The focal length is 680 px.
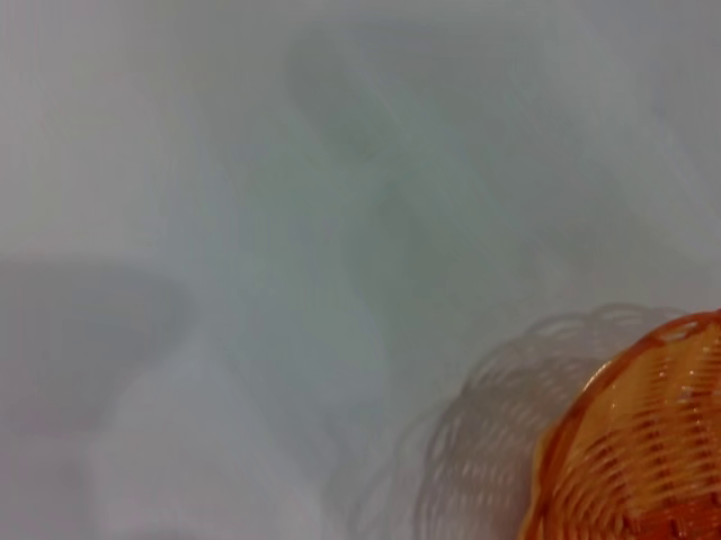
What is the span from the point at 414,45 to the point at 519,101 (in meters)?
0.050

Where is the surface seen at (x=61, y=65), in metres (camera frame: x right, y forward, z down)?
(-0.102, 0.243, -0.073)

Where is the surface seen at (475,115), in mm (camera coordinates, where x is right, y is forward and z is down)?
(51, 284, -65)

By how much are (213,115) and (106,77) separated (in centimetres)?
3.9

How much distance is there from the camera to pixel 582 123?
298mm

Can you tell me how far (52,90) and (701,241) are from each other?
268 mm

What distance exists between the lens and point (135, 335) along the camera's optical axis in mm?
222

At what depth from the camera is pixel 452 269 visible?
26.3cm

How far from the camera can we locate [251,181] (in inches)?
9.85

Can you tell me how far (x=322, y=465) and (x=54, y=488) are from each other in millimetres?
81

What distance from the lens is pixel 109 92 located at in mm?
246

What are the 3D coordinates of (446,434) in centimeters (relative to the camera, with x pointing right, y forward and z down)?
(3.3, 24.1, 5.7)

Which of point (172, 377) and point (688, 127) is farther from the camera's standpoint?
point (688, 127)

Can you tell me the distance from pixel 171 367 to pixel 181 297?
0.024 meters

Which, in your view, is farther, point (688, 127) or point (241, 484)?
point (688, 127)

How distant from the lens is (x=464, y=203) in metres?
0.273

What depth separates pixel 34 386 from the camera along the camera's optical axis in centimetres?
21.0

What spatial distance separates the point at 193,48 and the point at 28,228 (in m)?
0.091

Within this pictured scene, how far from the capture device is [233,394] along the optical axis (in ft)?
0.736

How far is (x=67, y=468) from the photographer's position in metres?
0.206
